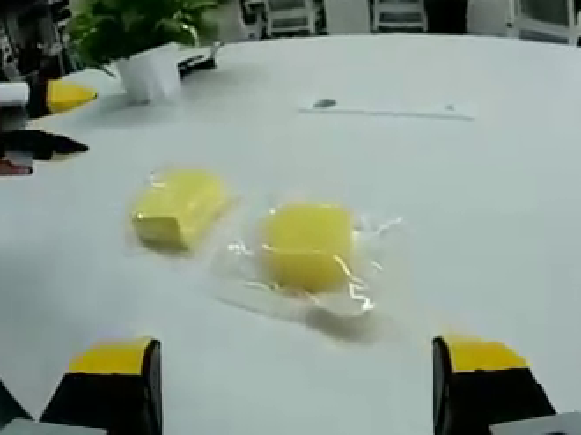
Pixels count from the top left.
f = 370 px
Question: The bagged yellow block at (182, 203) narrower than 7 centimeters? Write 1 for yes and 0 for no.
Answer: 0

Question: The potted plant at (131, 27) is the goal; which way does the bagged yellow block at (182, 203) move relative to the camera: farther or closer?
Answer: farther

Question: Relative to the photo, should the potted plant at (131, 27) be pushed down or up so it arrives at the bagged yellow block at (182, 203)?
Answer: down

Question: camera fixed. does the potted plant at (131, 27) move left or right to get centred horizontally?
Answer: right

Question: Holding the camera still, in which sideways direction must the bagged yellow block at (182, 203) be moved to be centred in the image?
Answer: right

